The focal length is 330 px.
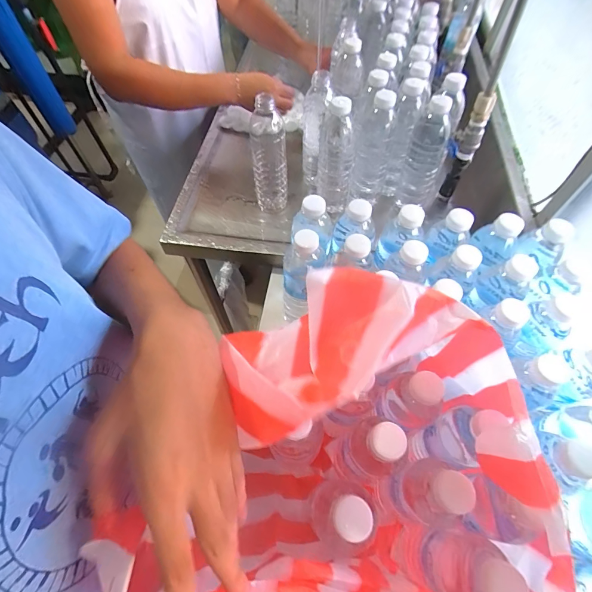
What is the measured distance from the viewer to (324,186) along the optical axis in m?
0.598

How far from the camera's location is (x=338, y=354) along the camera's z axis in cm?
22.6

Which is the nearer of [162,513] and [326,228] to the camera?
[162,513]

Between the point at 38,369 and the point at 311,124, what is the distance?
1.868 ft

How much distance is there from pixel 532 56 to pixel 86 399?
1005mm

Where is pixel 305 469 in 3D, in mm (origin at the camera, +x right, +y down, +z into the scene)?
(13, 242, 463)

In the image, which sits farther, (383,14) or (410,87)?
(383,14)

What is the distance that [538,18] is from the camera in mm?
628

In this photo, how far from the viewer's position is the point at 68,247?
0.279 metres

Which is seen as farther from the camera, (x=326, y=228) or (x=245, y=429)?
(x=326, y=228)

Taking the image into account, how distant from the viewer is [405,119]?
0.563 m

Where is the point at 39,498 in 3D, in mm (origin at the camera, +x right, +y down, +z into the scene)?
(-148, 117, 192)

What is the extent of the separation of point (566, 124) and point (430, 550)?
1079 millimetres

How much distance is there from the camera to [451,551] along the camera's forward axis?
1.009 feet

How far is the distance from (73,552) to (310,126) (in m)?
0.638

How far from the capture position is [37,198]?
25.1 centimetres

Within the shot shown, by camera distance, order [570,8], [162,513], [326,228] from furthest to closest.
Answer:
[570,8] > [326,228] > [162,513]

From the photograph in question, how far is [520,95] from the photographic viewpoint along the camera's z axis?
0.804 metres

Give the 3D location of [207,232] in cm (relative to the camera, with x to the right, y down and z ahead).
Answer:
(-17.0, -12.2, 64.0)

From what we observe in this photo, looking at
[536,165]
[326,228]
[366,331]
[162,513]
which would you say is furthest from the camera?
[536,165]

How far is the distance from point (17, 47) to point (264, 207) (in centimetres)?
117.2

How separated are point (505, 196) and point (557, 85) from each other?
446 mm

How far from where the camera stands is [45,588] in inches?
7.44
